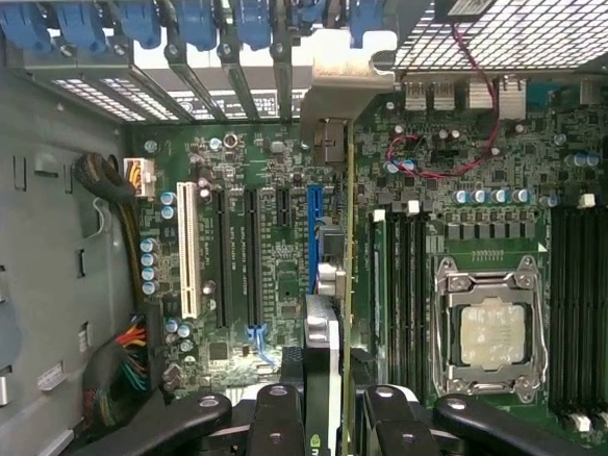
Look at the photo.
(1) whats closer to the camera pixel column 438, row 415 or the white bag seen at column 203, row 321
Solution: not in the image
(2) distance camera pixel column 373, row 171
[cm] No need to be exact.
Solution: 27 cm
(3) Where in the image can you see the gpu?
Solution: column 322, row 336
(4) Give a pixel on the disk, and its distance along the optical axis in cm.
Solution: disk not found
